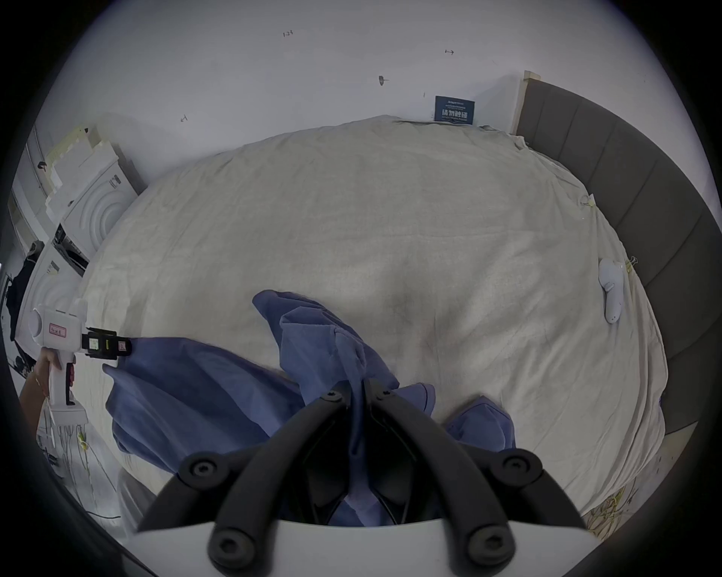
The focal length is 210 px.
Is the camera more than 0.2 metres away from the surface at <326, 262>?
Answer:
yes
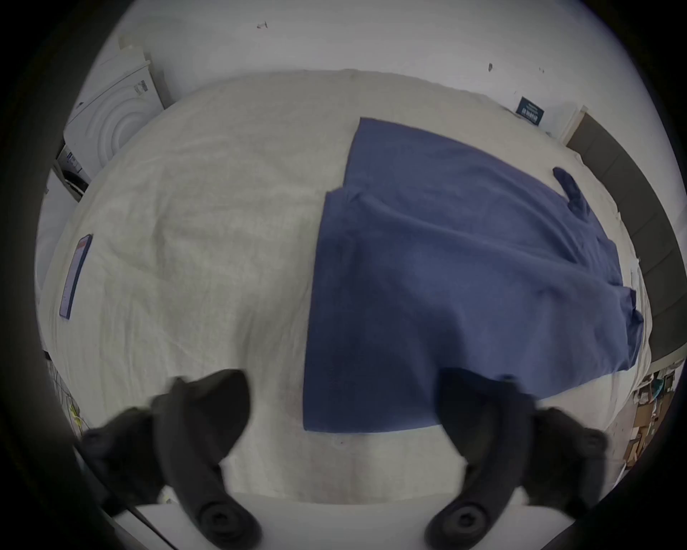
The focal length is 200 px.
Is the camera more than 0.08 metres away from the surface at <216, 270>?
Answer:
yes
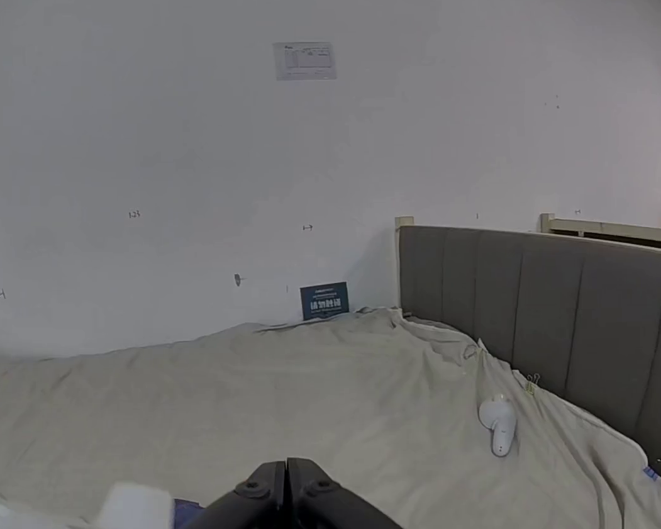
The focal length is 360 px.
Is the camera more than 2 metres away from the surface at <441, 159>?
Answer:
no
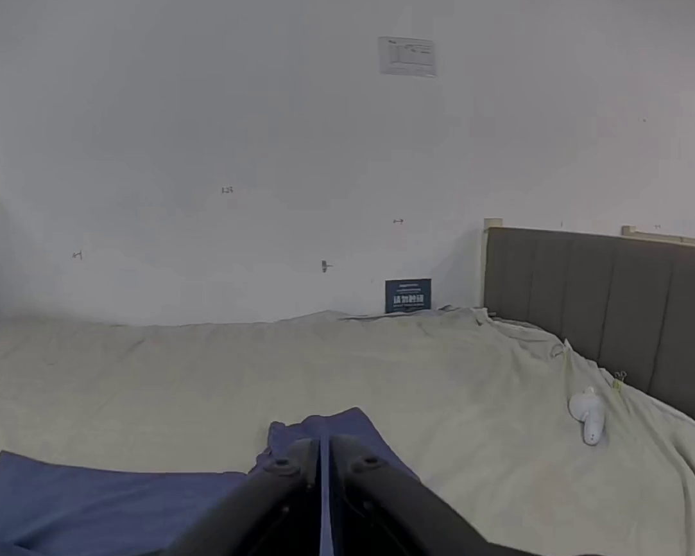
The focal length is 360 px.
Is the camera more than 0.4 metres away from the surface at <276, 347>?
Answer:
yes
